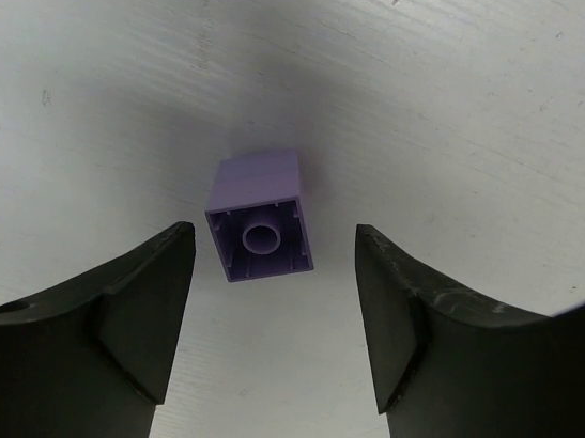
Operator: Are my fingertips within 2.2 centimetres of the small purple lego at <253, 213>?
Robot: Yes
